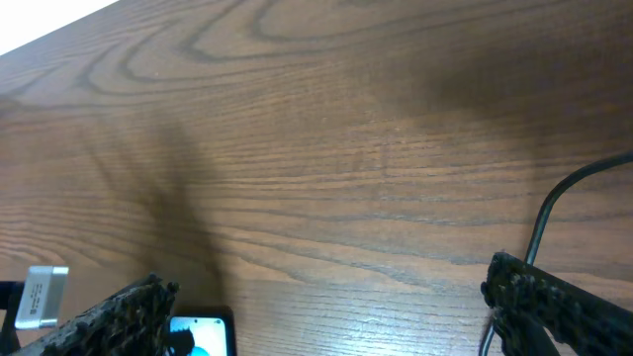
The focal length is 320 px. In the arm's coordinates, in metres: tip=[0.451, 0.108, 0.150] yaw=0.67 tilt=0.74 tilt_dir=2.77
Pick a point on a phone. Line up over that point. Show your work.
Phone: at (201, 327)
Spot straight below the gripper: (404, 262)
Error right in the image ≈ -0.187 m
Error up in the image ≈ -0.066 m
Image right, in the arm's axes = (cos(yaw), sin(yaw)) = (cos(0.67), sin(0.67)) = (0.784, 0.621)
Image up, in the arm's axes = (-sin(yaw), cos(yaw)) = (-0.621, 0.784)
Move = error right × image right + error up × image up = -0.187 × (0.784, 0.621) + (-0.066) × (-0.621, 0.784) = (-0.106, -0.168) m
Goal = tip + move = (0.451, 0.108) + (-0.106, -0.168) = (0.345, -0.060) m
Length of the move = √((-0.106)² + (-0.168)²) = 0.199 m
Lined up before moving (within 0.02 m)? 0.199 ≥ 0.02, so no
